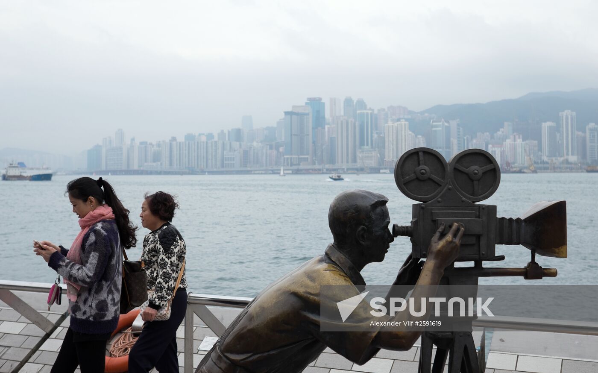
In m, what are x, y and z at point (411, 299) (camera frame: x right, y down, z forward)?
(0.36, 0.36, 1.68)

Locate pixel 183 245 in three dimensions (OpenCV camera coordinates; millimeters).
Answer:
(-765, 393, 3477)

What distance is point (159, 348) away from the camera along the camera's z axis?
335 centimetres

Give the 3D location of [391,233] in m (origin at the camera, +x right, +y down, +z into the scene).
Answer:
(0.33, 0.16, 1.86)

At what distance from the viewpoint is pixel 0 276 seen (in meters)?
25.8

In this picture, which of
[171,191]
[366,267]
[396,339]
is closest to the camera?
[396,339]

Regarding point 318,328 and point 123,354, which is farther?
point 123,354

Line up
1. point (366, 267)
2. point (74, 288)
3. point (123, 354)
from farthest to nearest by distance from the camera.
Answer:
point (366, 267), point (123, 354), point (74, 288)

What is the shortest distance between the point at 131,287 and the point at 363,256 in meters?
2.11

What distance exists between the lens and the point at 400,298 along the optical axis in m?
2.02

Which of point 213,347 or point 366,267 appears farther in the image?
point 366,267

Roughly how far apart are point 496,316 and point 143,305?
86.1 inches

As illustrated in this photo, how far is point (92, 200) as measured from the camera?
3.16 metres

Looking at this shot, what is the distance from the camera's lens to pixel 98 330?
10.0 ft

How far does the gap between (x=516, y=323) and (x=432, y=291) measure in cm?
130

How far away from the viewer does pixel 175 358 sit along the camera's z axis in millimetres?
3578

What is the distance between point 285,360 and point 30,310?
2949mm

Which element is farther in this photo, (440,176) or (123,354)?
(123,354)

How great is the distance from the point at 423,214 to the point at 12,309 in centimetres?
406

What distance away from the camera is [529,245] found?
1818 millimetres

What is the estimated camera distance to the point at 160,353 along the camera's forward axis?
334cm

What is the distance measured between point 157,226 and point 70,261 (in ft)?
1.92

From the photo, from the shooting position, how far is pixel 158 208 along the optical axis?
3389 millimetres
